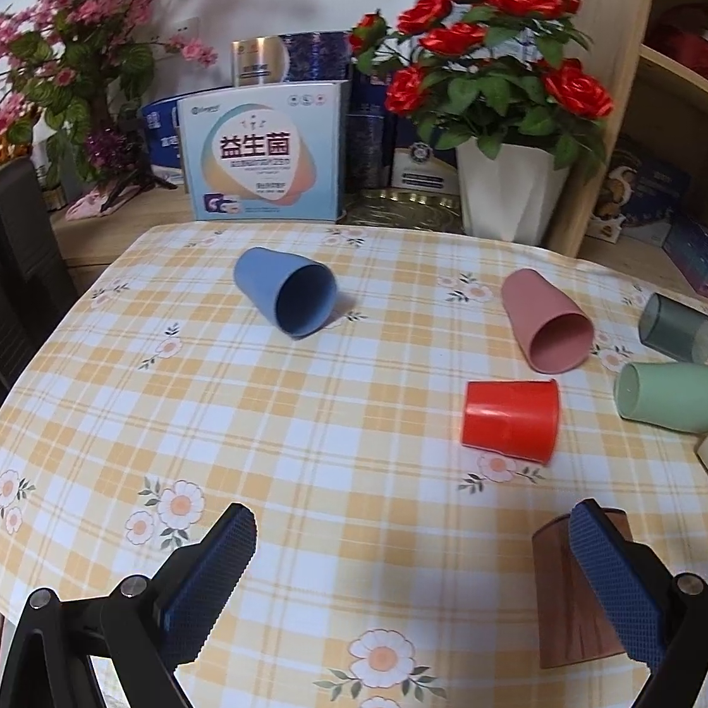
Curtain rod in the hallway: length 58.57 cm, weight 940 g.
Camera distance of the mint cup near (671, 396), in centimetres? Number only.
29.0
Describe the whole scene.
Cups in several colours lie on a table covered with a yellow and white checked cloth printed with flowers. Behind it are boxes, pink flowers and a white pot of red flowers on a wooden surface. Two dark gripper fingers reach in from the bottom of the view.
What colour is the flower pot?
The flower pot is white.
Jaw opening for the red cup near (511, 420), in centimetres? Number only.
6.6
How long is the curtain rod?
58.57 cm
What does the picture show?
Several colourful cups lie on their sides on a table with a checked floral cloth, with gripper fingers in the foreground.
